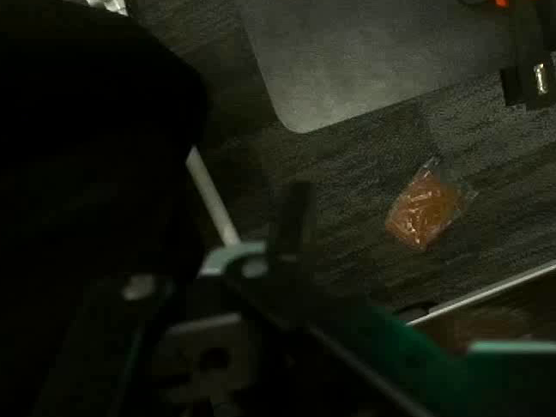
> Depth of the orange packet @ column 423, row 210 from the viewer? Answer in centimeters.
122.5 cm.
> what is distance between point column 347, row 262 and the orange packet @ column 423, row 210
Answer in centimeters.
19.0 cm.
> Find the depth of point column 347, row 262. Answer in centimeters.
128.5 cm.
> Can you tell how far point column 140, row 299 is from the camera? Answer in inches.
4.3 in.
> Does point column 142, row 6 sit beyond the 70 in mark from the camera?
No.
